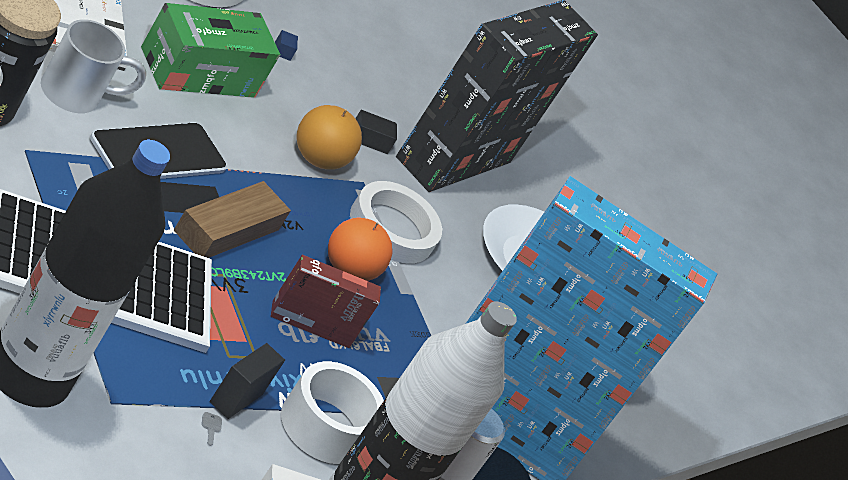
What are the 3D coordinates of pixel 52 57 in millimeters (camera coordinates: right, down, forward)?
(-402, -197, 2894)

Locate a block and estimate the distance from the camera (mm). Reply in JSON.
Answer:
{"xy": [232, 220], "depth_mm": 2845}

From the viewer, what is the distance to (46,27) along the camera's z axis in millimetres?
2741

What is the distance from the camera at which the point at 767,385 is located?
3.152 m

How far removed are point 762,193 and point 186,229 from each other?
92.0 centimetres

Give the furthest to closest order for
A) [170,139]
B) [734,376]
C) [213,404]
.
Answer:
[734,376]
[170,139]
[213,404]

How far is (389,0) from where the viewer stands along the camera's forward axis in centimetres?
334.3

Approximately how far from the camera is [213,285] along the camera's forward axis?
280.8cm

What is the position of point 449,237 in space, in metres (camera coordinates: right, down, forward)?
(0.029, -0.003, 3.062)

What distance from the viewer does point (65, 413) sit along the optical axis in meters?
2.581

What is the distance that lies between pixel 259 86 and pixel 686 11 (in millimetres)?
831

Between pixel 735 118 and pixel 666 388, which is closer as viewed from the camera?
pixel 666 388

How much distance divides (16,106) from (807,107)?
1.261m

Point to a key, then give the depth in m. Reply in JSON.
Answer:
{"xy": [211, 425], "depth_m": 2.659}

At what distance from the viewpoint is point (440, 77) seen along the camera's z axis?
3.278m

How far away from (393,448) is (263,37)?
664mm

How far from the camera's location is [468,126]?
3041 millimetres

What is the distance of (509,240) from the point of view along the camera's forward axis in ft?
10.186

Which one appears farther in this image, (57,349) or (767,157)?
(767,157)
